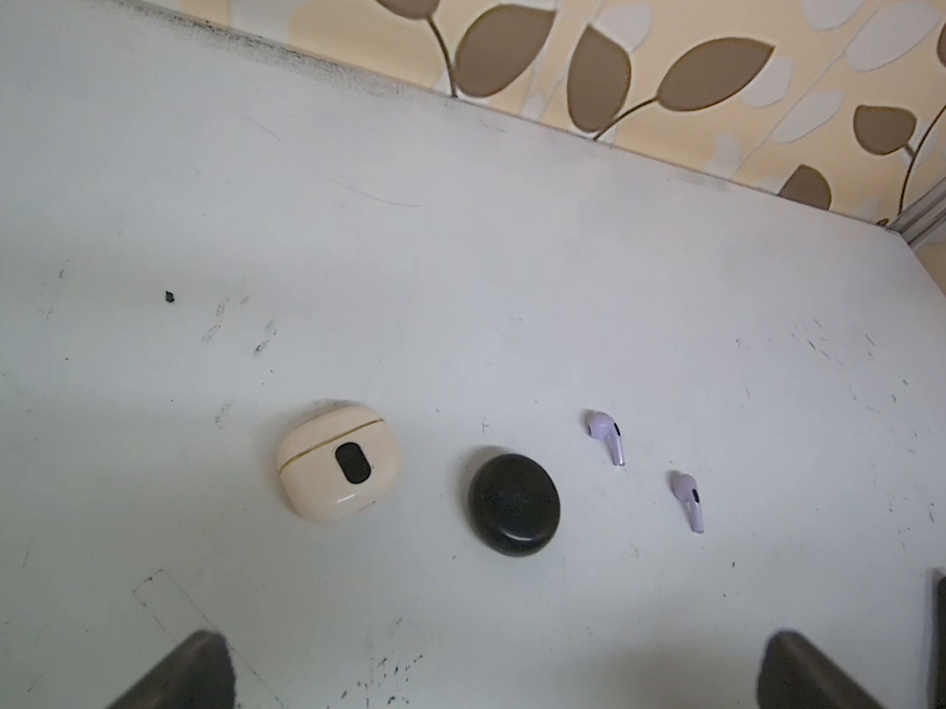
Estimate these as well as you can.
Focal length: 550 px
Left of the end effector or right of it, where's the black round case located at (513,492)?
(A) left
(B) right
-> (B)
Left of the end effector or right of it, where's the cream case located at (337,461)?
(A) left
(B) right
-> (A)
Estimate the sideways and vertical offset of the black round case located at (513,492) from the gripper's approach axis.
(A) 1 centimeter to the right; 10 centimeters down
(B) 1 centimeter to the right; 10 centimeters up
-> (A)
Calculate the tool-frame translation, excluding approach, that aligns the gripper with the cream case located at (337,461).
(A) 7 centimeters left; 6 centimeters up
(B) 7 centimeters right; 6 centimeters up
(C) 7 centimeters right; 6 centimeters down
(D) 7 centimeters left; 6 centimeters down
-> (D)
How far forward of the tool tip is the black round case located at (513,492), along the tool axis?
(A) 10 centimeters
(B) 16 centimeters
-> (B)
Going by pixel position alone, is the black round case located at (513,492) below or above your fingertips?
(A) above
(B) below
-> (A)
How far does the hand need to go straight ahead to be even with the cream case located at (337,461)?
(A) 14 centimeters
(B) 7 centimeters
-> (A)
